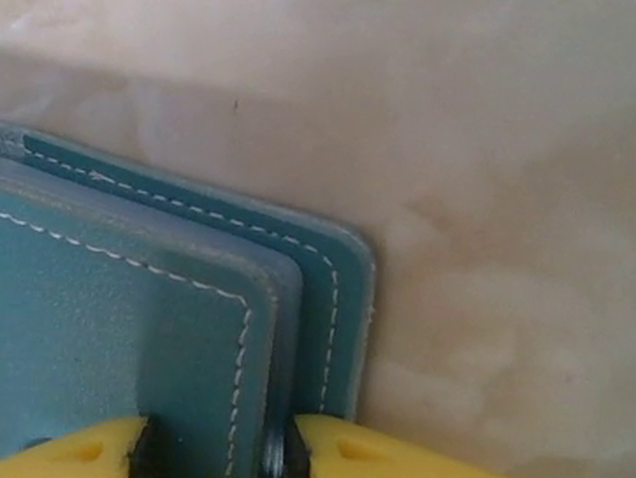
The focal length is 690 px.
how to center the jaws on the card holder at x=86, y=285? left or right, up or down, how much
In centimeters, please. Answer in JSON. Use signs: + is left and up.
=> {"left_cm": 1.7, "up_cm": 2.3}
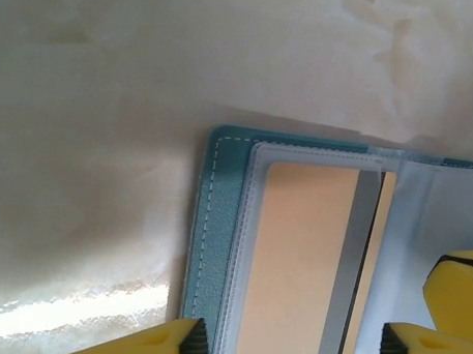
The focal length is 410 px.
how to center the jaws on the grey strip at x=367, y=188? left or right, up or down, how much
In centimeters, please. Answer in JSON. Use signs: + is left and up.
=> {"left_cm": -2.5, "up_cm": 1.1}
